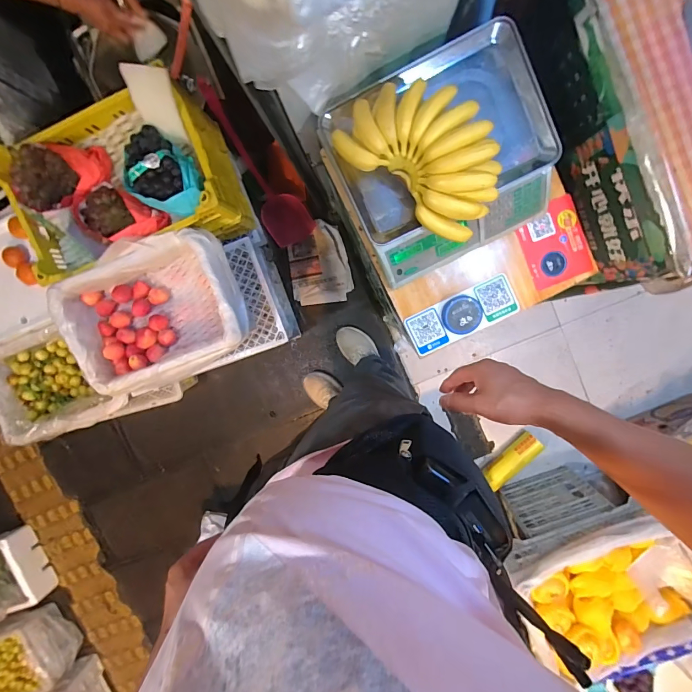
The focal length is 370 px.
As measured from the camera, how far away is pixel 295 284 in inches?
54.10

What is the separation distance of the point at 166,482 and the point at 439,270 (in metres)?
1.498

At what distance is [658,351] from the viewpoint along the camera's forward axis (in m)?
1.393

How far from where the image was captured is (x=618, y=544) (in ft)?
3.350

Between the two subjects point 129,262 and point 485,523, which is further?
point 129,262

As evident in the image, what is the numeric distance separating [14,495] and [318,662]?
211.1cm

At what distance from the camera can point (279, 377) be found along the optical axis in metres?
1.456

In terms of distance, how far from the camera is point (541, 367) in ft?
4.693

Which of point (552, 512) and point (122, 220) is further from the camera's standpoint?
point (552, 512)

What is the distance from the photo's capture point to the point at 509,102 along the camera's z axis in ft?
1.996

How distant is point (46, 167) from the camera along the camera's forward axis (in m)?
0.770

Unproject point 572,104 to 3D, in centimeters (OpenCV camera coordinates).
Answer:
(44.1, -46.9, 72.3)

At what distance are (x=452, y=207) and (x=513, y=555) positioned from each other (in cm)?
106.5

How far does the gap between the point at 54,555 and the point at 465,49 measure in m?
2.321

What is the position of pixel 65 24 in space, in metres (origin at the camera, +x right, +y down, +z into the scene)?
(-0.827, -0.947, 1.096)

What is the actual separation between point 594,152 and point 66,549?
237.5 cm

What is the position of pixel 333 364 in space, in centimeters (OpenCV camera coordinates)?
(-4.7, 7.1, 142.2)

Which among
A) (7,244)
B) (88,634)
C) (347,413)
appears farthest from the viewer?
(88,634)

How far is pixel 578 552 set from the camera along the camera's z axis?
1.037 metres

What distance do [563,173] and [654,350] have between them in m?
0.978

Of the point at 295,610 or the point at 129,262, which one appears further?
the point at 129,262

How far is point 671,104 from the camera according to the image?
1.846ft

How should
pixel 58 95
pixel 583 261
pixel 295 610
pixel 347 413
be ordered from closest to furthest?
pixel 295 610 < pixel 347 413 < pixel 583 261 < pixel 58 95
